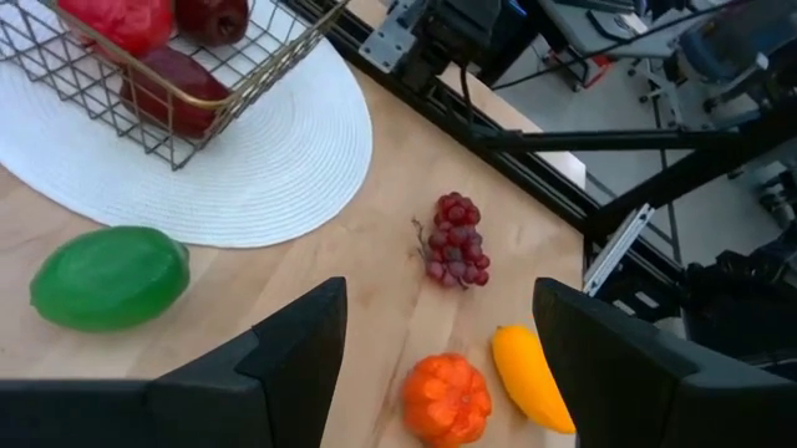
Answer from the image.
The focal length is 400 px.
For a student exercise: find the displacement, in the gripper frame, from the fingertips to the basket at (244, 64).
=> 18.8 cm to the left, 7.5 cm up and 39.0 cm forward in the hand's frame.
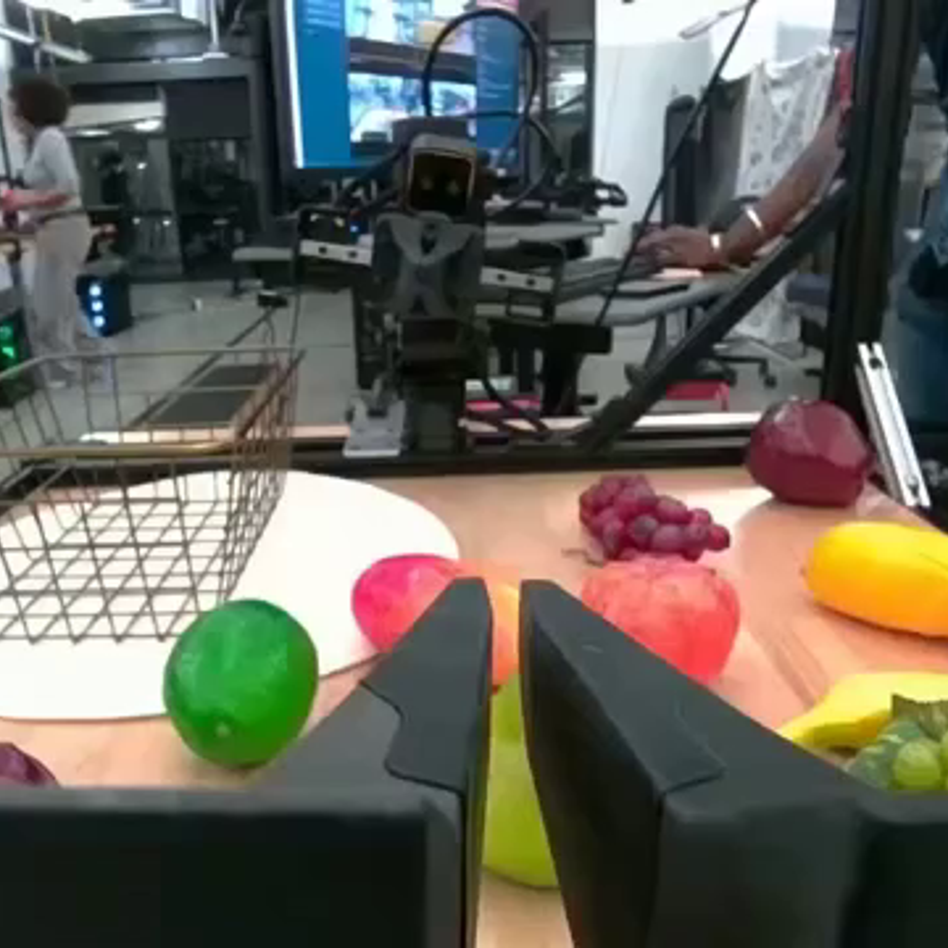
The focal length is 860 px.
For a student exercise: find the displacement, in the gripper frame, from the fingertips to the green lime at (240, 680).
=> 8.5 cm to the left, 14.2 cm down and 20.7 cm forward in the hand's frame.
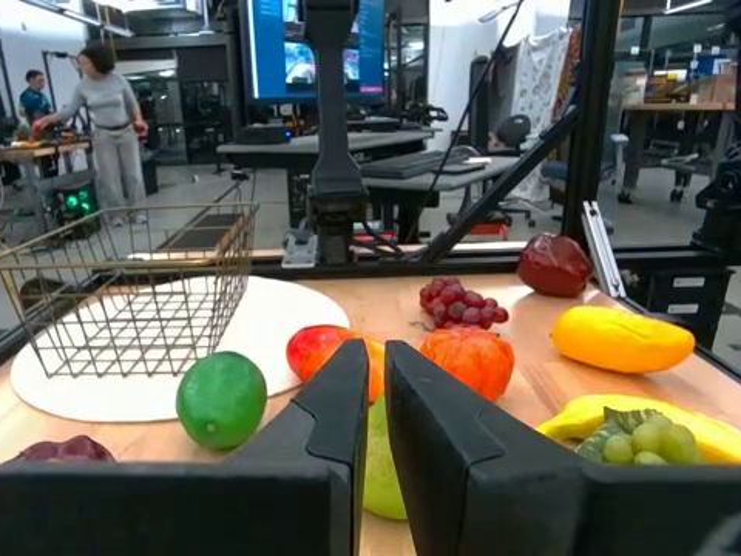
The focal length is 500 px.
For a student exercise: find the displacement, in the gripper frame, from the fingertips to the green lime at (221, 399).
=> 8.5 cm to the left, 14.3 cm down and 20.8 cm forward in the hand's frame.
